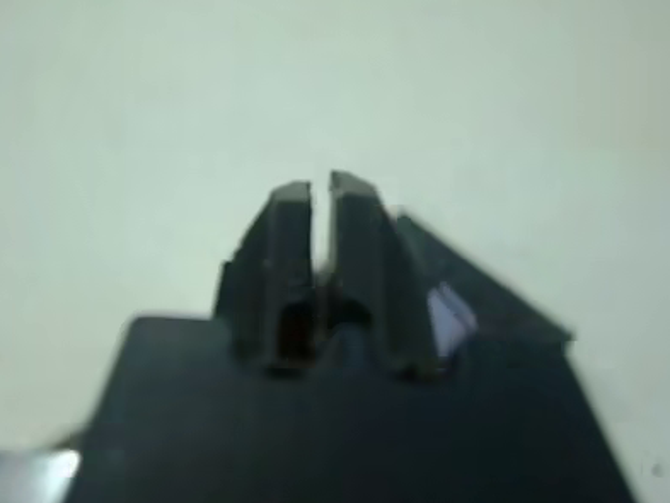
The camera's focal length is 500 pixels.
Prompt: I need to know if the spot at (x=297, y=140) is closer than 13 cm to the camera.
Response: no

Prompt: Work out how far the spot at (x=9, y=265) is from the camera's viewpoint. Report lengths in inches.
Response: about 6.9 in

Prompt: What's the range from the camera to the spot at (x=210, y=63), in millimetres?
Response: about 263 mm

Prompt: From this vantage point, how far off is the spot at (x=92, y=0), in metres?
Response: about 0.307 m

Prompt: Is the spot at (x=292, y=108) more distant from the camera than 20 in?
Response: no

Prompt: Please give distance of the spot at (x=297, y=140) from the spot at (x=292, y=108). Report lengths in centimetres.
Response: about 2.5 cm

